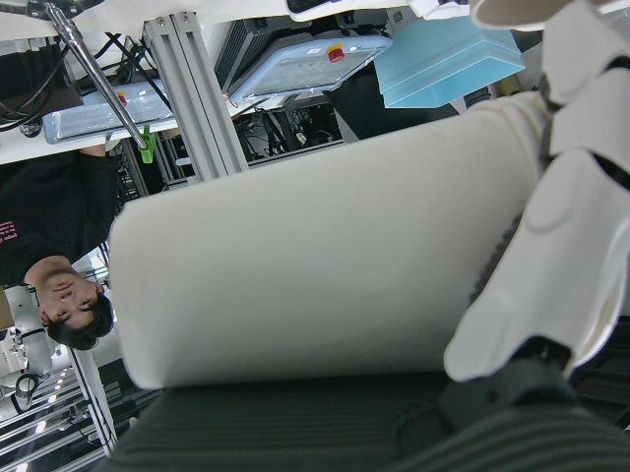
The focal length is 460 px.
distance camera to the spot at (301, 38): 71.9 centimeters.
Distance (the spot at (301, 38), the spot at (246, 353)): 69.9 centimeters.
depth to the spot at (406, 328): 10.3 centimeters.
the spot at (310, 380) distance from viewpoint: 10.9 centimeters.
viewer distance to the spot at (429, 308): 10.1 centimeters.
